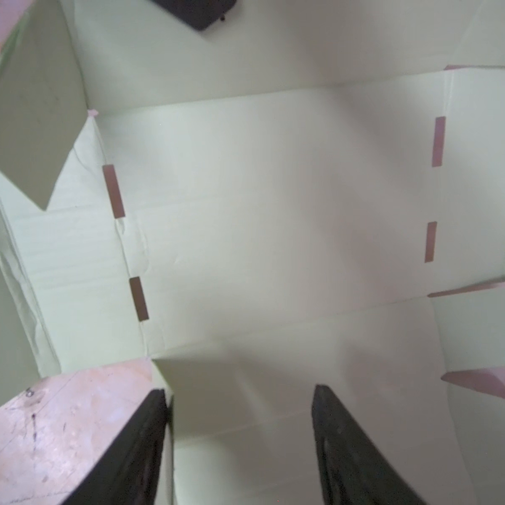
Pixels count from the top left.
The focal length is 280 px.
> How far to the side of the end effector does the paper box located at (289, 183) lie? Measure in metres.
The arm's lateral step to align the jaws with the paper box located at (289, 183) is 0.025 m right.
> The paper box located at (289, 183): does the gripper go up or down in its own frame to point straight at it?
To aim directly at the paper box located at (289, 183), the end effector must shift, in its own frame, up.
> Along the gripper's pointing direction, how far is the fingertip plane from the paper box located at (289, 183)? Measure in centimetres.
The remaining forward travel before the fingers are even with the paper box located at (289, 183) is 6.5 cm.
